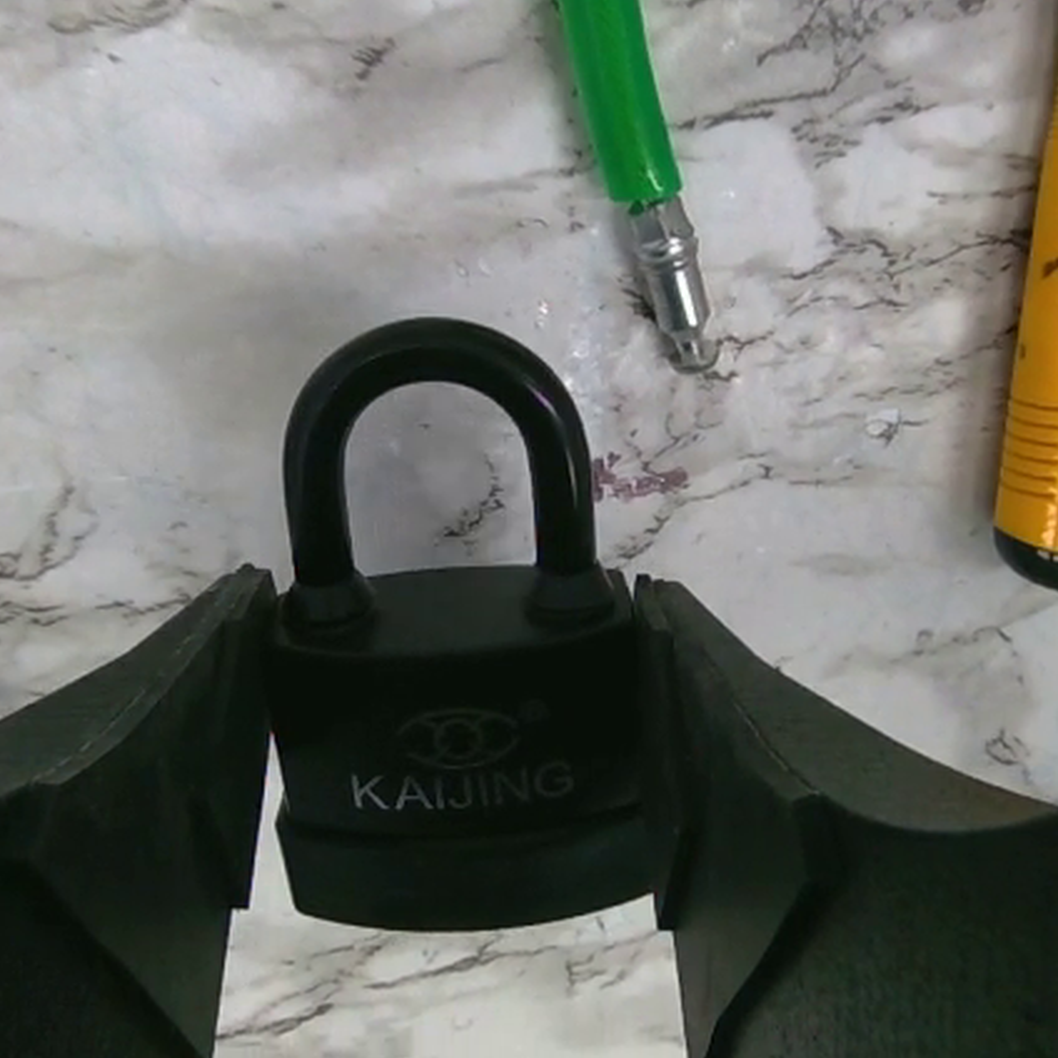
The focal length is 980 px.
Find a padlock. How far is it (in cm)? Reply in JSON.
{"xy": [452, 704], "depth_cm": 13.0}
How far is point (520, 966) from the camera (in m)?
0.25
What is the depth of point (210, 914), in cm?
10.7
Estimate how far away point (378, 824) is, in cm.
13.9
